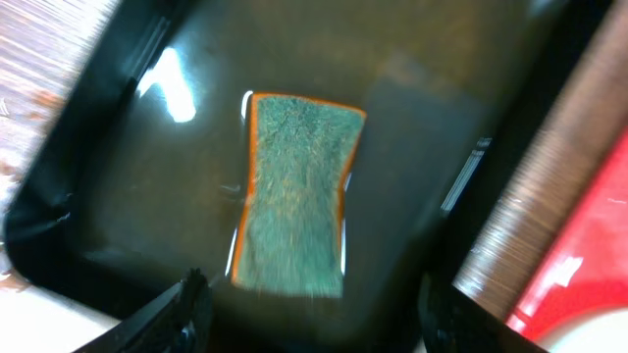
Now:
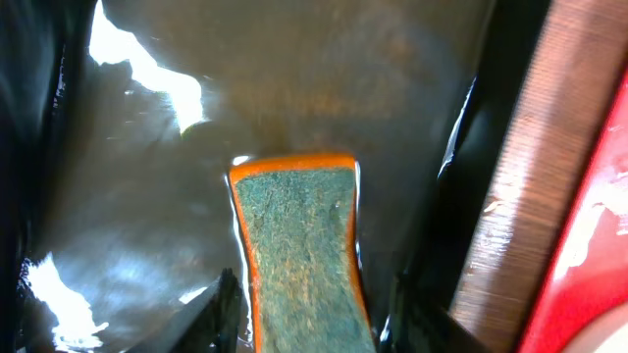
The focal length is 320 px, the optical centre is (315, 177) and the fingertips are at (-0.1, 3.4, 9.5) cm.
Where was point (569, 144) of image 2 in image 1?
[578, 163]
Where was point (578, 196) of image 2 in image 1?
[577, 210]
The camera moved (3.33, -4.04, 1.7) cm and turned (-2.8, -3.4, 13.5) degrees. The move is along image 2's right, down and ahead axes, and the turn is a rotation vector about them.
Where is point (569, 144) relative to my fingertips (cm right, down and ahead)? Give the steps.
Same point in image 1: (578, 163)
Lens distortion: small
Corrected for the turn = (578, 163) rotated by (2.8, 3.4, -13.5) degrees = (600, 79)
Disparity in y = 79 - 144 = -65 px
Pixels from centre = 79 - 177 = -98 px
Depth = (focal length * move down - pixels from centre * move ahead) / disparity = (320 * (-4.04) - (-98) * 1.7) / (-65) = (-1292.8 - (-166.6)) / (-65) = -1126.2 / (-65) = 17.3 cm
Right of the camera ~ 14.0 cm
Down from the camera ~ -1.8 cm
From the fingertips = (right, down, depth) - fingertips = (14.0, -1.8, 17.3) - (-0.1, 3.4, 9.5) = (14.1, -5.2, 7.8) cm
Between the fingers? no
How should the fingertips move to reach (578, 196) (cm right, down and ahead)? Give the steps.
Same point in image 1: (577, 210)
Lens distortion: small
Corrected for the turn = (577, 210) rotated by (2.8, 3.4, -13.5) degrees = (609, 128)
Disparity in y = 128 - 196 = -68 px
Pixels from centre = 128 - 177 = -49 px
Depth = (focal length * move down - pixels from centre * move ahead) / disparity = (320 * (-4.04) - (-49) * 1.7) / (-68) = (-1292.8 - (-83.3)) / (-68) = -1209.5 / (-68) = 17.8 cm
Right of the camera ~ 14.9 cm
Down from the camera ~ 1.1 cm
From the fingertips = (right, down, depth) - fingertips = (14.9, 1.1, 17.8) - (-0.1, 3.4, 9.5) = (15.0, -2.3, 8.3) cm
Between the fingers? no
